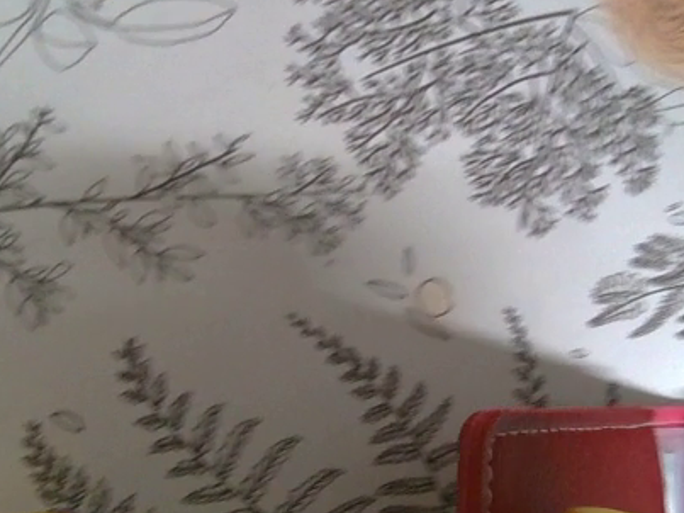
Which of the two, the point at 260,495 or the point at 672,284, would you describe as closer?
the point at 260,495

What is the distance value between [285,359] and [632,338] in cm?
7.4

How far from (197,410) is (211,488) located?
0.044 feet

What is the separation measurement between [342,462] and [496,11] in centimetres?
9.3

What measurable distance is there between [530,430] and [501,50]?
0.246 ft

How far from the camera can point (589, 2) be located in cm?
14.5

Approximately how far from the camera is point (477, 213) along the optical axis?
131 millimetres

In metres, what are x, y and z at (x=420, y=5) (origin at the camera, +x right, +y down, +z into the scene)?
(0.015, -0.048, 0.131)

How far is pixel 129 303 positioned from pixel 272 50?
0.170 feet

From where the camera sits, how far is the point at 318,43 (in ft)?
0.406

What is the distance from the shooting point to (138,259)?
0.358ft

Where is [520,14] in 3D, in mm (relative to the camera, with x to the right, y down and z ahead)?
(36, -49, 139)

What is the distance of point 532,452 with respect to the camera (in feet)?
0.351

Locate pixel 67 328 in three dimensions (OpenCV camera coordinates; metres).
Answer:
(-0.045, 0.012, 0.104)

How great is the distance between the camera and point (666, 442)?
128 millimetres

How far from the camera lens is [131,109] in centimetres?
11.1

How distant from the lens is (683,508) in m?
0.126

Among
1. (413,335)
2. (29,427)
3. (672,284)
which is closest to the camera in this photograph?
(29,427)

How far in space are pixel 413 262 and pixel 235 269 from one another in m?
0.034

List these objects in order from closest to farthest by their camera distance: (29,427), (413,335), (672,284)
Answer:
(29,427), (413,335), (672,284)

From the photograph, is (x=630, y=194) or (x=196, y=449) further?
(x=630, y=194)

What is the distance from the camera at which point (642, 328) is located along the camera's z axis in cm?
14.0
